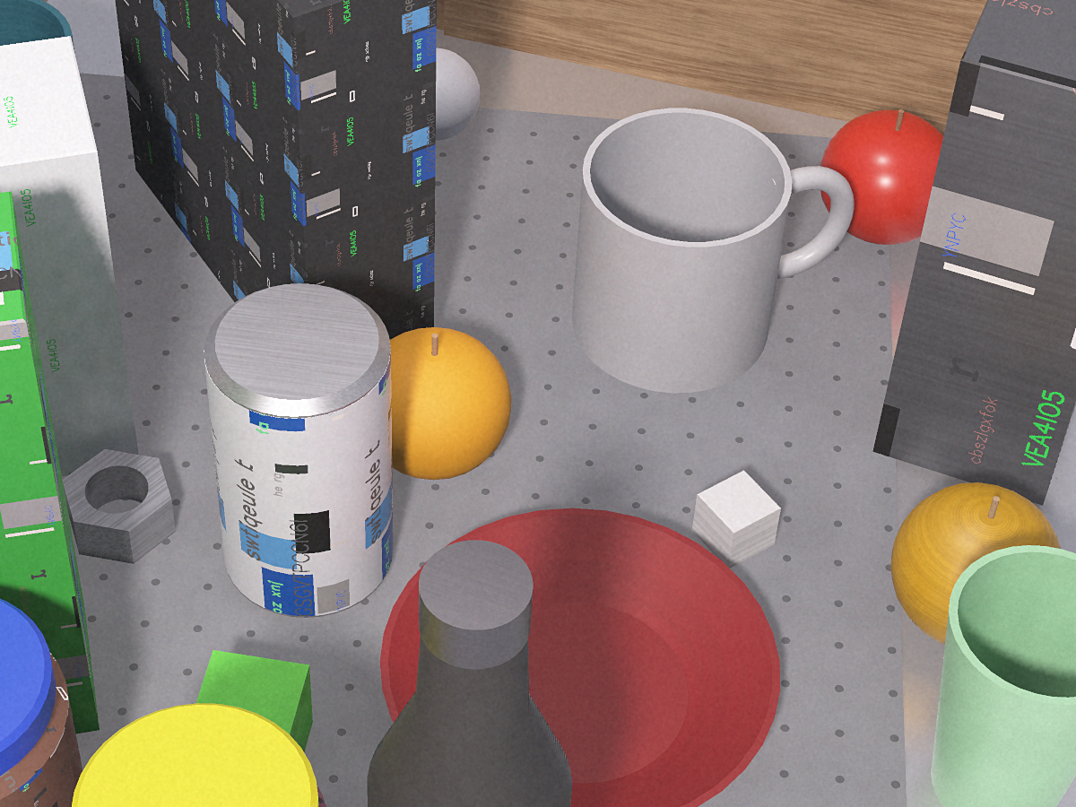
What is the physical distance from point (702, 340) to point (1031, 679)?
0.667ft

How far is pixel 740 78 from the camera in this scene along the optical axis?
3.551ft

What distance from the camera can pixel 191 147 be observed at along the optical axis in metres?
0.95

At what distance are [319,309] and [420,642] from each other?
23.1cm

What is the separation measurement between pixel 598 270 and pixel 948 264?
0.496ft

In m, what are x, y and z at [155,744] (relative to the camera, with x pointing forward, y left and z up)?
(0.652, 0.111, -0.099)

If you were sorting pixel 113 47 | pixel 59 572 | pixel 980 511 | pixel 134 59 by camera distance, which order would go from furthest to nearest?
pixel 113 47, pixel 134 59, pixel 980 511, pixel 59 572

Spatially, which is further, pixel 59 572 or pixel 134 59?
pixel 134 59

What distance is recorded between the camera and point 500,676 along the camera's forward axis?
0.59 m

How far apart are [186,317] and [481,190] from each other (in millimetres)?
155

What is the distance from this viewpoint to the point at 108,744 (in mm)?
651

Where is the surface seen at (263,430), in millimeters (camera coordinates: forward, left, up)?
(782, 96, -10)

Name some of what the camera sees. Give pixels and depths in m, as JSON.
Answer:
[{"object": "can", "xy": [302, 447], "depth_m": 0.787}, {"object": "plate", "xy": [627, 655], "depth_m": 0.852}]

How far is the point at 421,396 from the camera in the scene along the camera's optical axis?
0.87 metres

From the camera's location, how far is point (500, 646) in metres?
0.58

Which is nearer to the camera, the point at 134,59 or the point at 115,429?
the point at 115,429

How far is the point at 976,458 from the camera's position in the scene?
91.2cm

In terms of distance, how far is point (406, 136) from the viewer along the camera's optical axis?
0.86 metres
